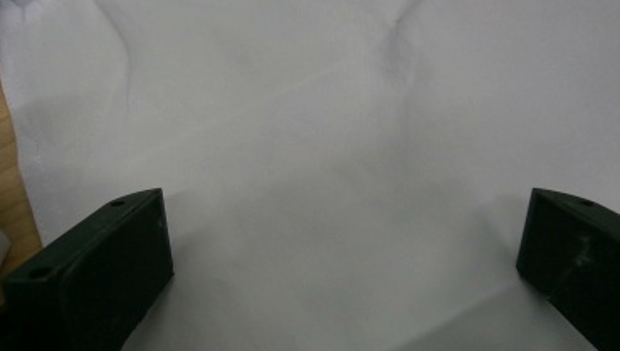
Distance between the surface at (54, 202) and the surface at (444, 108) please About 12.0 cm.
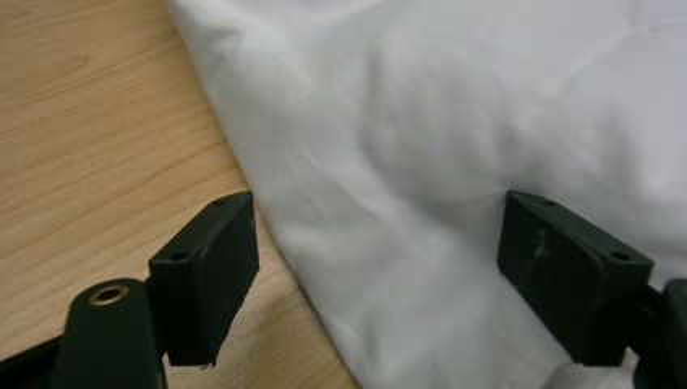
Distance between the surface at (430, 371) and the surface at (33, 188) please About 15.4 cm.
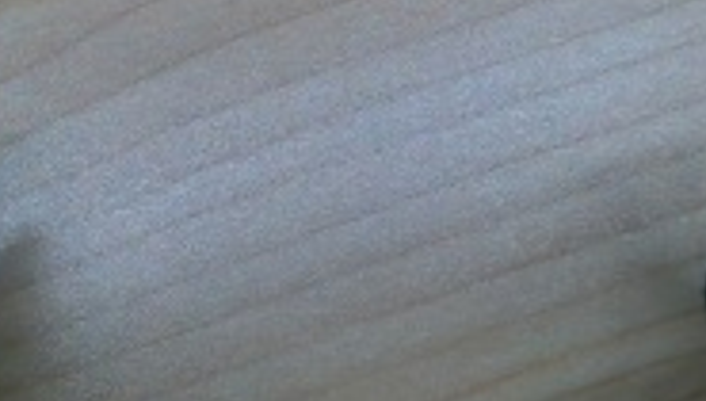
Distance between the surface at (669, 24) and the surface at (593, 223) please About 3.2 cm.
